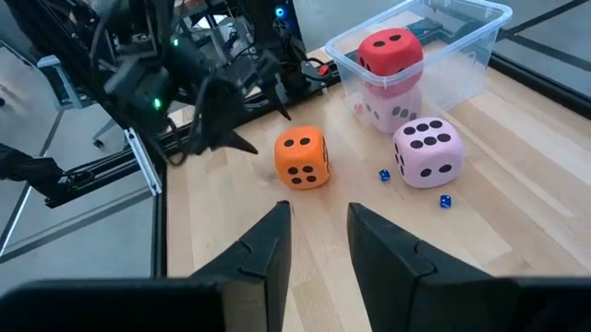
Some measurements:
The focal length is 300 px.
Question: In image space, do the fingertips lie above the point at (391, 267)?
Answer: Yes.

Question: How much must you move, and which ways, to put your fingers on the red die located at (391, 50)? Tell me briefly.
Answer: It's 134 millimeters right, 58 millimeters up and 382 millimeters forward.

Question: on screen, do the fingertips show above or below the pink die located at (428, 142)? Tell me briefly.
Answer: In the photo, the fingertips are below the pink die located at (428, 142).

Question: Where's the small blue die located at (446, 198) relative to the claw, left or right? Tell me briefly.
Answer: I'm going with right.

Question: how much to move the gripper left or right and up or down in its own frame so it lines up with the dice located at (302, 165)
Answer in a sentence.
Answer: It's 2 millimeters right and 113 millimeters down in the gripper's frame.

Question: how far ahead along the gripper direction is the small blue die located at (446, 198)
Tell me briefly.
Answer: Looks like 290 millimeters.

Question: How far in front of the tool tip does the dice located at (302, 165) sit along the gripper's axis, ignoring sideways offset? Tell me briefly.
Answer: Around 346 millimeters forward.

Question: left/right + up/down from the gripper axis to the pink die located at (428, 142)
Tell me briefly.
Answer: It's 178 millimeters right and 64 millimeters down.

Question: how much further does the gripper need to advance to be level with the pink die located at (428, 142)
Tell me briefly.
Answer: It's 309 millimeters.

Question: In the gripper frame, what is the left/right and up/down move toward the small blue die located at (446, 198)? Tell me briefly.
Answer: It's 209 millimeters right and 142 millimeters down.

